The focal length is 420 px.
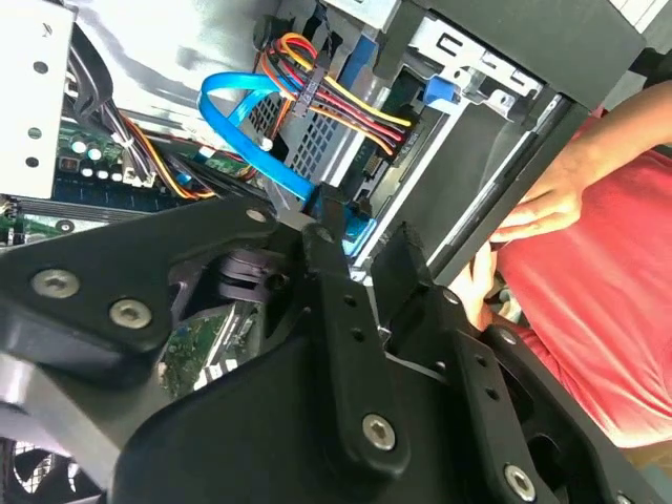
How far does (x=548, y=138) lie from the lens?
209mm

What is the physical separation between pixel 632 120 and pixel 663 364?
347 millimetres

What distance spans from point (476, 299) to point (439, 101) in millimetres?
457

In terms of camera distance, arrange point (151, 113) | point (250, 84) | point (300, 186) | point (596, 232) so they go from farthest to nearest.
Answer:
point (596, 232)
point (151, 113)
point (250, 84)
point (300, 186)

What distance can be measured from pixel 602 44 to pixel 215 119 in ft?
0.551

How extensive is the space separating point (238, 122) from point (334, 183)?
8.1cm

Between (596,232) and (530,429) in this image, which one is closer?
(530,429)

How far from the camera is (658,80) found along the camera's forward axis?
60.8 centimetres

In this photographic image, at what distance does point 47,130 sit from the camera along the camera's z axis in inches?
4.84

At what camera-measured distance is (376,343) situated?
0.080 m

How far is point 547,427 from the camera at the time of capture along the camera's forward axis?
92 millimetres

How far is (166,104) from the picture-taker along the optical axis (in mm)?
292

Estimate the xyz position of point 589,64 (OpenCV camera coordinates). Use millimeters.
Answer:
(114, -83, 184)

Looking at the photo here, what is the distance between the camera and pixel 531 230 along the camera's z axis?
19.03 inches

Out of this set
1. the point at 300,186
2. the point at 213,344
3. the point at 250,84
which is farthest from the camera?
the point at 213,344

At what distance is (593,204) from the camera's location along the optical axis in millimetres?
675

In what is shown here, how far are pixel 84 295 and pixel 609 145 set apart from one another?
626 mm

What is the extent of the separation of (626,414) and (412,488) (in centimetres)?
76.4

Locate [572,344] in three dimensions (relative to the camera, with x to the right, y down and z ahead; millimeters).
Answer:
(399, 158, 690)

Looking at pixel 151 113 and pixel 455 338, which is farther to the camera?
pixel 151 113

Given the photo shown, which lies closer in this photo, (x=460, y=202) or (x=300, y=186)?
(x=300, y=186)

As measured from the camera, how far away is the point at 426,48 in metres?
0.151

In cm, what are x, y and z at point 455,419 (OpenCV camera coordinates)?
(2.3, 3.2, 7.9)
